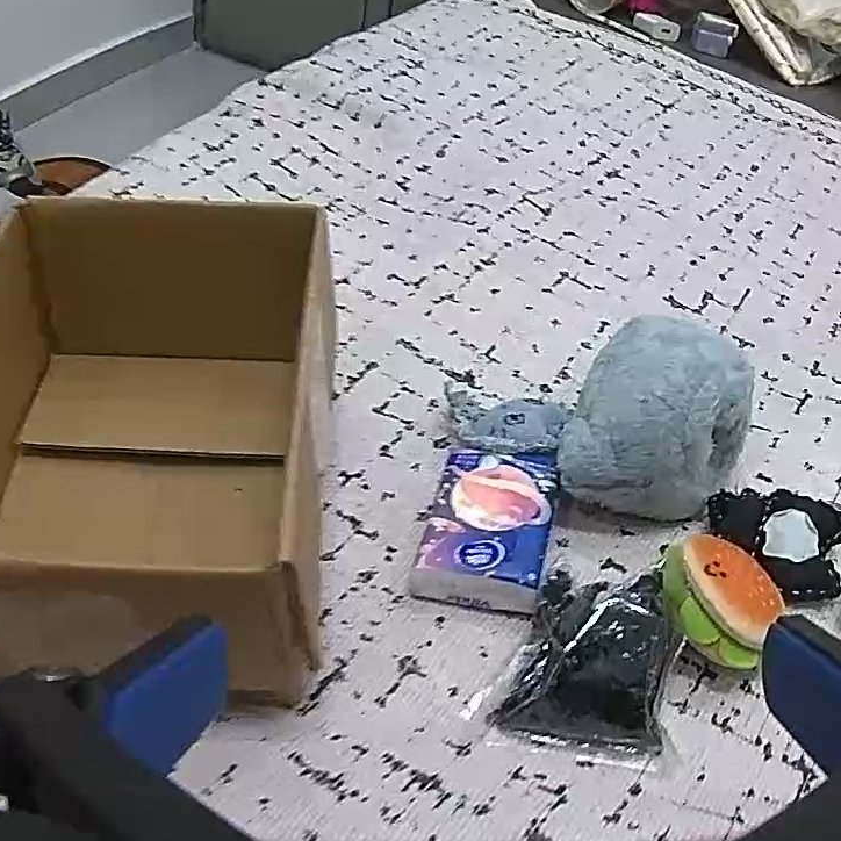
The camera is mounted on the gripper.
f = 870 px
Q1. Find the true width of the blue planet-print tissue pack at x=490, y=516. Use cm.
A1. About 5.1 centimetres

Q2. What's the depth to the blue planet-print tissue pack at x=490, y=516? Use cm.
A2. About 35.8 centimetres

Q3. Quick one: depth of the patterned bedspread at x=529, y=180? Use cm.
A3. About 58.0 centimetres

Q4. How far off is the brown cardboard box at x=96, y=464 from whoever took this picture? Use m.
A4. About 0.371 metres

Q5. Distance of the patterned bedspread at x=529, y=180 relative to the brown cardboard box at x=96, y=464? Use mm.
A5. About 347 millimetres

